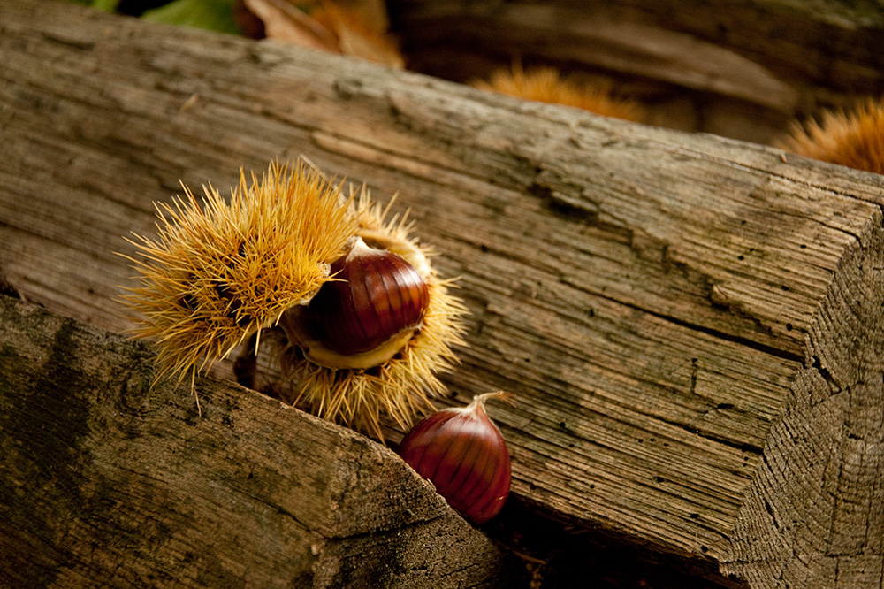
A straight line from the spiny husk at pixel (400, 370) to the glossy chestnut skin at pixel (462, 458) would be 1.1 inches long.
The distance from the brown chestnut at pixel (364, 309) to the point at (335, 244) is 0.7 inches.
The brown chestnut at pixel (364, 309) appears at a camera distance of 8.1 inches.
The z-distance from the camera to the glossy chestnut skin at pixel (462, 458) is 8.2 inches.
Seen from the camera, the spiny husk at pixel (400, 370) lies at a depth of 8.6 inches.
